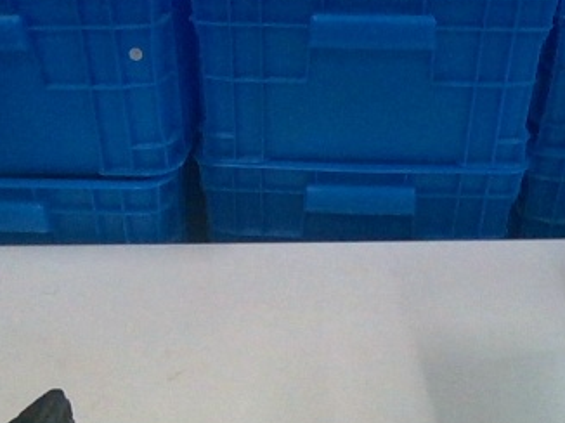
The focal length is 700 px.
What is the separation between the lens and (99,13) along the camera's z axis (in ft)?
1.811

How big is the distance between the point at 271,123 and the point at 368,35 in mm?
120

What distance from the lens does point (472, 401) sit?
17.67 inches

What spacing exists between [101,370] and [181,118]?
0.248 metres

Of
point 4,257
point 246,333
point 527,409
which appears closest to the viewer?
point 527,409

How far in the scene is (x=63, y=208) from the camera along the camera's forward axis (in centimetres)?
62.7

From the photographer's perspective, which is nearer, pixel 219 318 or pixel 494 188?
pixel 219 318

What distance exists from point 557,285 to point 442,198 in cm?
14.2

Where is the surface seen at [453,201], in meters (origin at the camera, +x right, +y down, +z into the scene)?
(0.163, -0.009, 0.665)

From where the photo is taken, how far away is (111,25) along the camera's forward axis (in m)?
0.555

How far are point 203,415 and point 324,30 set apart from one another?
0.323 meters

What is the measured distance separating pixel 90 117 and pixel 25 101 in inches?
2.14

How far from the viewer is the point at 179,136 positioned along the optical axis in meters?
0.635

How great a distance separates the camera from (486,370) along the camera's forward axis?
475 millimetres

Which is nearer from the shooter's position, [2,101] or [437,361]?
[437,361]

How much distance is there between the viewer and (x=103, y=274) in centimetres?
58.8

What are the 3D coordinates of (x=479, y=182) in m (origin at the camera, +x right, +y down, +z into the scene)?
(0.185, -0.027, 0.654)

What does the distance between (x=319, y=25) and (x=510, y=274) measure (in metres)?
0.261

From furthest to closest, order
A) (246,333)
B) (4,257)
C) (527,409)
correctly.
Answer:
(4,257) > (246,333) > (527,409)

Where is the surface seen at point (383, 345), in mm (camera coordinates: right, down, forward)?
(73, 98, 502)

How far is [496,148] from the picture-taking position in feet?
2.106

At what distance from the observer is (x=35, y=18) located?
0.554 meters

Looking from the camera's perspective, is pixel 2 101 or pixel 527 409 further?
pixel 2 101
